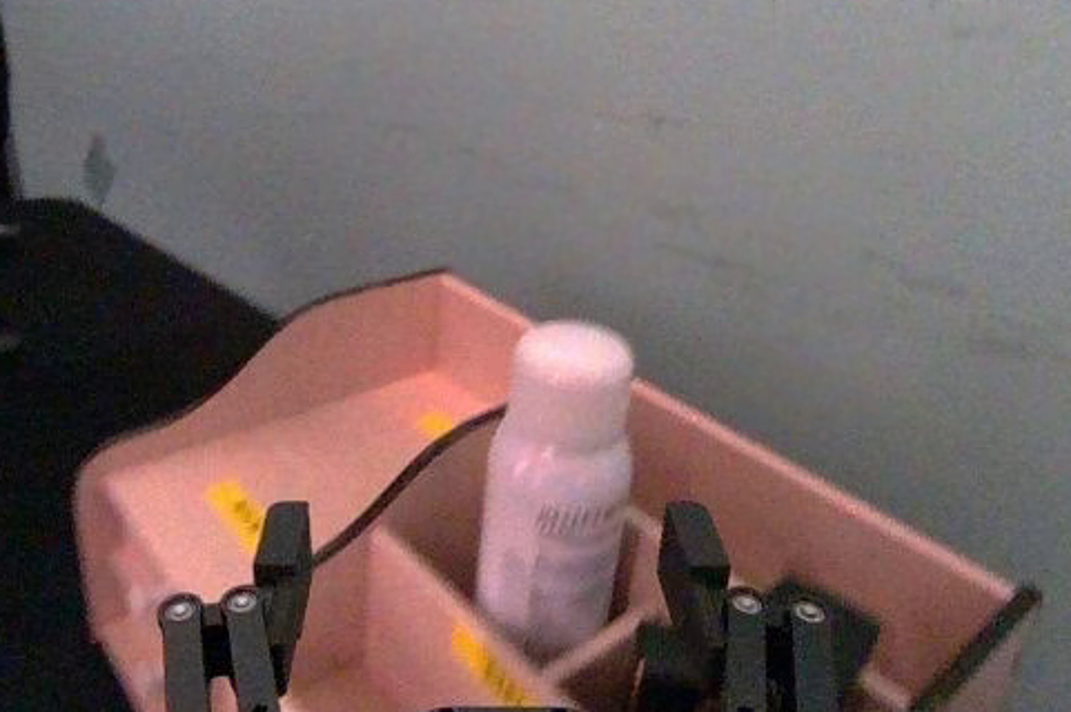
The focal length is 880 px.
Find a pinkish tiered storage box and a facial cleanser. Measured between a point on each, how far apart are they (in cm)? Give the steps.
Pinkish tiered storage box: at (277, 477), depth: about 36.6 cm
Facial cleanser: at (562, 486), depth: about 25.3 cm
Gap in the image plane: about 10.7 cm
Depth gap = 36.6 - 25.3 = 11.3 cm
Distance = sqrt(gap in the image plane^2 + depth gap^2) = sqrt(10.7^2 + 11.3^2) = 15.6 cm
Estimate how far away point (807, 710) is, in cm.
11.7
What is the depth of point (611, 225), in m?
0.449
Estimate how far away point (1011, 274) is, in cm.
32.5
